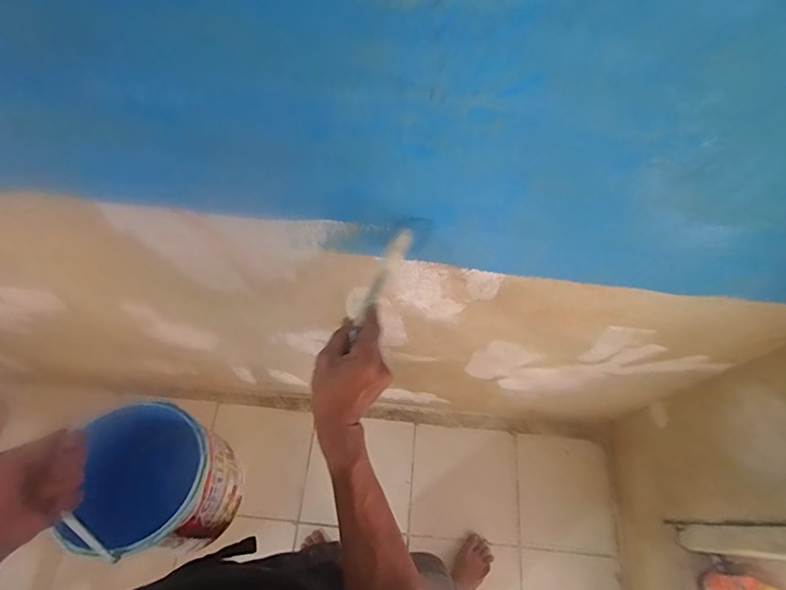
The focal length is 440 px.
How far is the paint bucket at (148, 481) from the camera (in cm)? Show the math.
Edge pixels: (56, 522), (232, 522)
Physical span ≈ 22.9 cm
Span in the image = 232 − 56 = 176 px
Distance from the camera = focal length × physical span ÷ span in the image = 440 × 22.9 ÷ 176 = 57.2 cm
